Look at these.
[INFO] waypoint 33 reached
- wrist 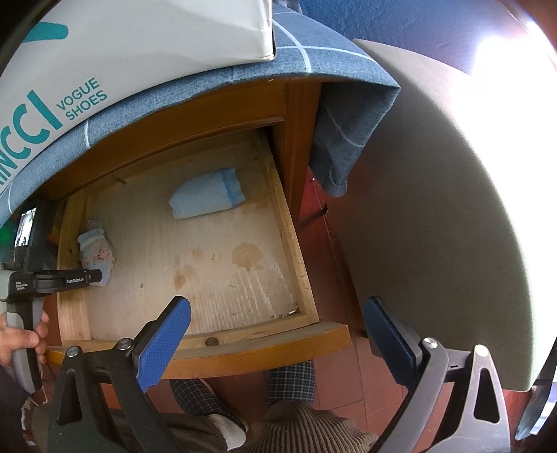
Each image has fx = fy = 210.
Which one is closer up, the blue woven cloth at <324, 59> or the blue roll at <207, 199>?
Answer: The blue woven cloth.
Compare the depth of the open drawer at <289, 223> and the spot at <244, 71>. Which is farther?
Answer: The open drawer at <289, 223>.
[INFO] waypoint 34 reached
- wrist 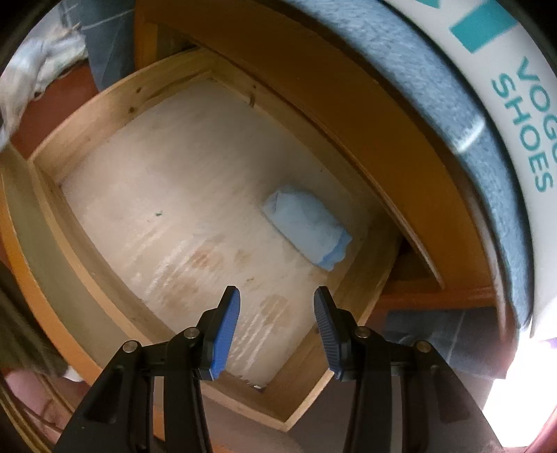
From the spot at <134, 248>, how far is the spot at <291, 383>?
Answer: Roughly 19.8 cm.
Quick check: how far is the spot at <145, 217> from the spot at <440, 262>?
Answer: Roughly 25.9 cm.
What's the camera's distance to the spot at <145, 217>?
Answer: Roughly 18.5 cm.
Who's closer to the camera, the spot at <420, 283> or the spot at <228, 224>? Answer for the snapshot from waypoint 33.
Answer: The spot at <420, 283>.
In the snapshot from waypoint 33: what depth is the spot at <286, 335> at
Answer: Roughly 14.2 cm.
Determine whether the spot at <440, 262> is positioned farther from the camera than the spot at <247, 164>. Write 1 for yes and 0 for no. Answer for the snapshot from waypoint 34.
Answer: 0
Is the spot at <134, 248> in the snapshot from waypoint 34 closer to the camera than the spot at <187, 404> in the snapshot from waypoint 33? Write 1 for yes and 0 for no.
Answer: 1
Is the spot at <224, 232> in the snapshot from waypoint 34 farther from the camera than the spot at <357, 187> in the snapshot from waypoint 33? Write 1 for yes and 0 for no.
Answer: 0
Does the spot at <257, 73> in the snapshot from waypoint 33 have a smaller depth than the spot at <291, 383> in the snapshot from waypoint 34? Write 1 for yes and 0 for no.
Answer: 1
